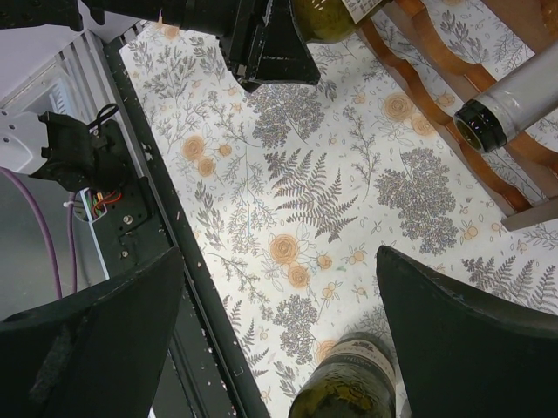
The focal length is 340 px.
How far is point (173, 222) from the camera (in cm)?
53.2
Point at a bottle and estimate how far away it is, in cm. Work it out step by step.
Pixel: (491, 119)
Edges: (502, 78), (533, 123)
Span in the image = √((533 - 502)² + (123 - 78)²) = 55 px
Actual span ≈ 2.6 cm
Depth = focal length × actual span / span in the image = 340 × 2.6 / 55 = 16.1 cm
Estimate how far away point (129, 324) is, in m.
0.097
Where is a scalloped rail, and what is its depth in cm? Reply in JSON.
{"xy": [508, 198], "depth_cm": 34.7}
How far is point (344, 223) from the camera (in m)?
0.438
